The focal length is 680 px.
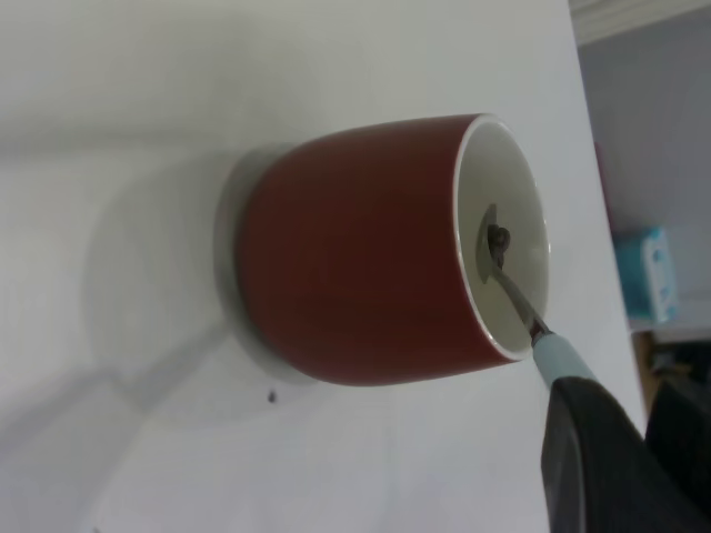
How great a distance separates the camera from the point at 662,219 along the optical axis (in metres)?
1.385

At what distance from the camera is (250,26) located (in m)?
0.269

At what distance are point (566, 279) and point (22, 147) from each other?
0.456 metres

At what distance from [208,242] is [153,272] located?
2.6cm

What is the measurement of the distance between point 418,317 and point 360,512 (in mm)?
121

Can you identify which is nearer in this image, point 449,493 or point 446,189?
point 446,189

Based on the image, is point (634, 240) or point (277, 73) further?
point (634, 240)

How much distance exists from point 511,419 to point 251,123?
0.265 m

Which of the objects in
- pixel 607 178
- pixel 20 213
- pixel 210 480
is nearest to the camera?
pixel 20 213

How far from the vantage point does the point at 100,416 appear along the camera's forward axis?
0.195m

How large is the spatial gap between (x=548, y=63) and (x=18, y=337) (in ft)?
1.684

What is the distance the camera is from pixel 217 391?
0.762 feet

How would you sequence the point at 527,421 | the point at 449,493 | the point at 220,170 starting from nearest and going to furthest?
1. the point at 220,170
2. the point at 449,493
3. the point at 527,421

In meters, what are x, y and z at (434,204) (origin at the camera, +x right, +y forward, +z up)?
(0.021, 0.203, 0.021)

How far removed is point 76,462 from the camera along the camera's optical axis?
0.615 feet

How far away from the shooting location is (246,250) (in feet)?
0.777

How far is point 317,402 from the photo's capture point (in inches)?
10.85

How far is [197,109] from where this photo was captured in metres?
0.240

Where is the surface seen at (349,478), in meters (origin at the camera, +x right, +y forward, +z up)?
(-0.006, 0.287, -0.086)

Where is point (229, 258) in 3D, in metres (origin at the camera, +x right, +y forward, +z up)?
(-0.048, 0.244, 0.006)

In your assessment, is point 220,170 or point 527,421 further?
point 527,421

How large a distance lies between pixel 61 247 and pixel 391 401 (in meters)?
0.176

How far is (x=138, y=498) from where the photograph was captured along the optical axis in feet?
0.664
